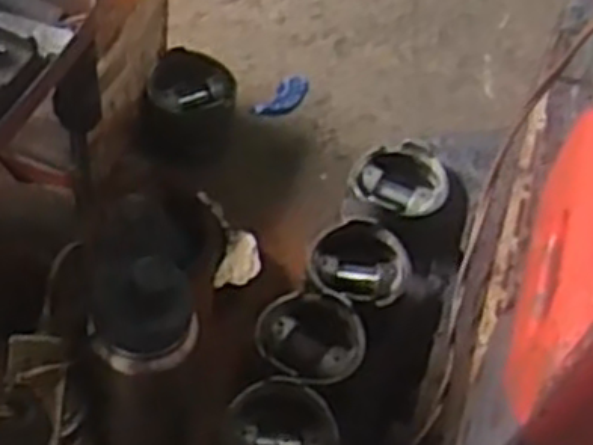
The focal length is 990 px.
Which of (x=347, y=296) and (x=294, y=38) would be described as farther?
(x=294, y=38)

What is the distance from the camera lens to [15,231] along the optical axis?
784 mm

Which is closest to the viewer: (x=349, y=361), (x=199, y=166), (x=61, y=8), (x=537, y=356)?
(x=537, y=356)

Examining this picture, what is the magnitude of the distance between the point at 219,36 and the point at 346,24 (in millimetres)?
171

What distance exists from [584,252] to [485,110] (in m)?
0.684

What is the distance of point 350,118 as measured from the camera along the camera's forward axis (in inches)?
44.90

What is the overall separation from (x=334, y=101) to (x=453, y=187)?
0.220 metres

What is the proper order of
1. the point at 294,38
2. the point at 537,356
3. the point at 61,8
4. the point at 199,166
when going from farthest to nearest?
the point at 294,38 > the point at 199,166 > the point at 61,8 > the point at 537,356

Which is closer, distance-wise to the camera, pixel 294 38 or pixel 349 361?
pixel 349 361

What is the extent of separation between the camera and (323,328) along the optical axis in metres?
0.874

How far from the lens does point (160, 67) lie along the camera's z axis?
3.525 ft

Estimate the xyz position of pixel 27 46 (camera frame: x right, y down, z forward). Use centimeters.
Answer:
(-16.2, -10.6, 59.2)

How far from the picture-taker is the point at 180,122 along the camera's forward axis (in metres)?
1.041

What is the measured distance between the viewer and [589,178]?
563 millimetres

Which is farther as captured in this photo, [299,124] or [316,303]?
[299,124]

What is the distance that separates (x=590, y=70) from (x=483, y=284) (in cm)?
17.8

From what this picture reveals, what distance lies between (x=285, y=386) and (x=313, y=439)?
49 mm

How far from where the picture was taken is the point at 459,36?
4.212 feet

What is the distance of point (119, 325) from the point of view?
65.4cm

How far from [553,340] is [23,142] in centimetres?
60.7

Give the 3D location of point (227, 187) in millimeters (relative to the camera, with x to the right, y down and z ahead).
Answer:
(-74, -36, 1052)

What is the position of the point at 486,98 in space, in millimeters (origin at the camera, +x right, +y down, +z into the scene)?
(221, -144, 1201)

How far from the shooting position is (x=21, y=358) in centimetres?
69.4
